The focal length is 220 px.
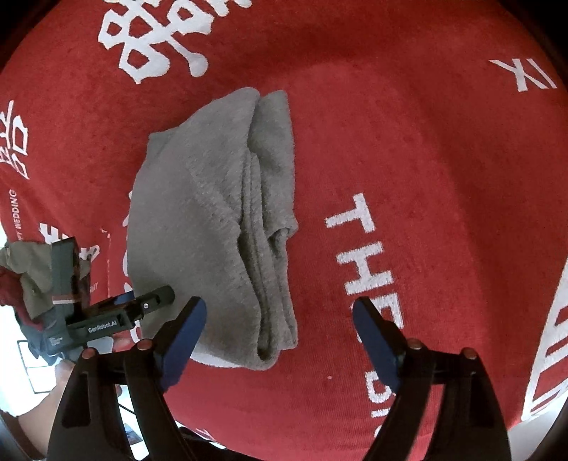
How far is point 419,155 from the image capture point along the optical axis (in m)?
0.135

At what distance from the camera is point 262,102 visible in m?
0.188

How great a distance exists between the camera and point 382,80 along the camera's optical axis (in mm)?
156

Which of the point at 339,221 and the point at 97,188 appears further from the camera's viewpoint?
the point at 97,188

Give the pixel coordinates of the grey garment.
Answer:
(213, 227)

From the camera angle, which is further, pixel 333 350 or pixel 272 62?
pixel 272 62

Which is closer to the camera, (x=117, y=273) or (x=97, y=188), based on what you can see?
(x=97, y=188)

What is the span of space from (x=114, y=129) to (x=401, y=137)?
1.144 feet

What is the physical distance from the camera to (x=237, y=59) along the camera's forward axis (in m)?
0.175

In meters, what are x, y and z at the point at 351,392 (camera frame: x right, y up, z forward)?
(0.053, -0.111, 0.126)

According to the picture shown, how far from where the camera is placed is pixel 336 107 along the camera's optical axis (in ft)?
0.562

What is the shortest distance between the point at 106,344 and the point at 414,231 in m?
0.333

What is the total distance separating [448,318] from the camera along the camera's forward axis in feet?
0.357

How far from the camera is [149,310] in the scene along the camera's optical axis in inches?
7.07

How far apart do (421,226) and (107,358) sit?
0.193 meters

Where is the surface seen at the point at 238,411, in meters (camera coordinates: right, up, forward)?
(-0.040, -0.170, 0.168)

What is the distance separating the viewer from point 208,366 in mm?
192

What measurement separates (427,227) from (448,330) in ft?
0.244

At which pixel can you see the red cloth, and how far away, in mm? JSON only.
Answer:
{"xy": [408, 160], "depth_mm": 138}
